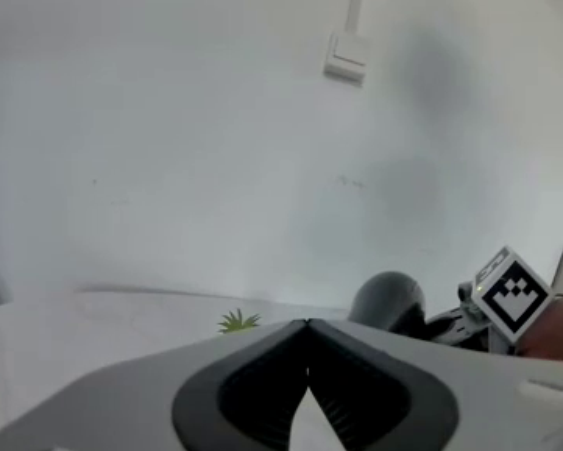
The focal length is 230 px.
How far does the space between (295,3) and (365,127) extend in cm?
32.4

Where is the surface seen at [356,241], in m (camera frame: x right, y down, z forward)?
(0.172, 0.038, 0.524)

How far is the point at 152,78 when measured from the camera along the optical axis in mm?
428

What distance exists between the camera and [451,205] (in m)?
0.510

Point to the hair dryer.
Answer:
(387, 298)

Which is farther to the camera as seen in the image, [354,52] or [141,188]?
[141,188]

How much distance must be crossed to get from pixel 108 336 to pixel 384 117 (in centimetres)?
71.5

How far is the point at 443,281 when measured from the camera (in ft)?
1.847

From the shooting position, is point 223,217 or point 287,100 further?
point 223,217

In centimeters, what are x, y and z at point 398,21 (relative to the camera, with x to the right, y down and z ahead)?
(26.5, -48.6, 39.8)

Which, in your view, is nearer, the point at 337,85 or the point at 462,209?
the point at 337,85

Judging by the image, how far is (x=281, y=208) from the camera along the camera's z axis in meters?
0.502

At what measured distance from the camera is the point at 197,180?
19.05 inches

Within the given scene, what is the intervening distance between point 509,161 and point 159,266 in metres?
0.979

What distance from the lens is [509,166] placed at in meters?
0.486

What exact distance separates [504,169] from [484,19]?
0.456 metres

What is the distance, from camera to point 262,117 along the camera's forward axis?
0.456m

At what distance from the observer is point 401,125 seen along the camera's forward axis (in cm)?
46.2
